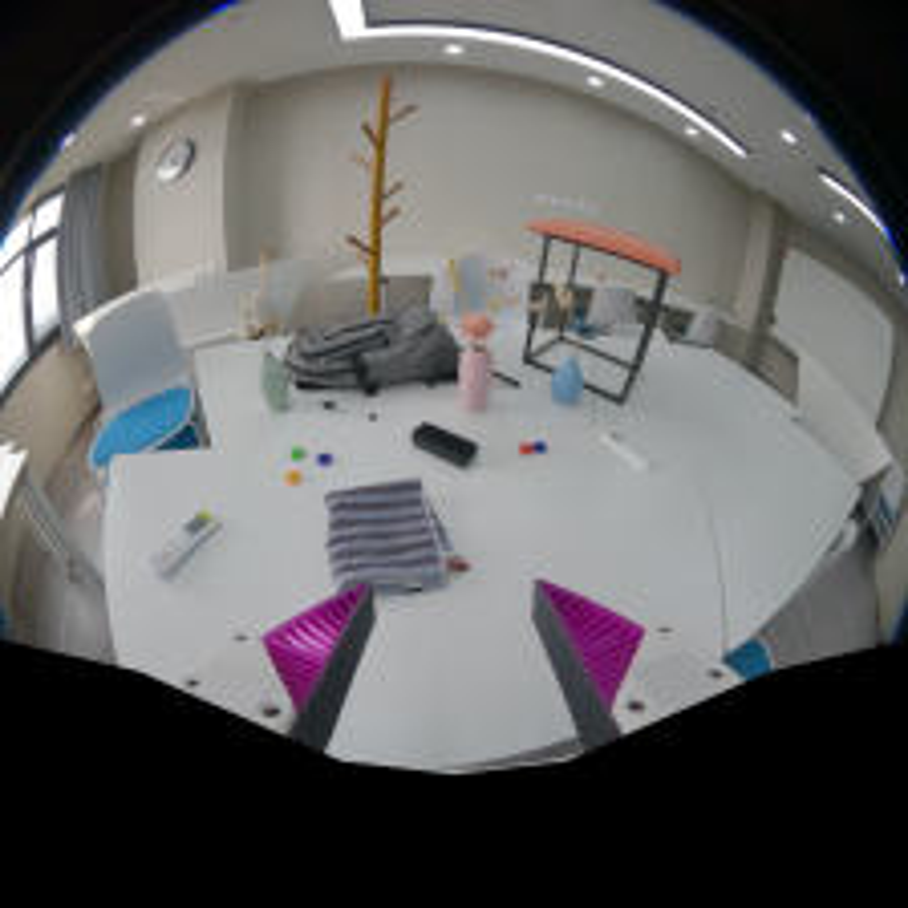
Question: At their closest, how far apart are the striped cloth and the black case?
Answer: 102 mm

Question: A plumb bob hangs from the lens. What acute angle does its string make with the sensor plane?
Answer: 40°

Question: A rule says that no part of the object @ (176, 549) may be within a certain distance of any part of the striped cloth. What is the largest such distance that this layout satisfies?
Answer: 204 mm

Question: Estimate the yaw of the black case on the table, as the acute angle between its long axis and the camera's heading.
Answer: 63°

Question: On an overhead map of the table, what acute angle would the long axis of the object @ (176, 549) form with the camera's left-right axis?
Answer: 60°

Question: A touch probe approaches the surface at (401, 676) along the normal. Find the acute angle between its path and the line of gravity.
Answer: 0°

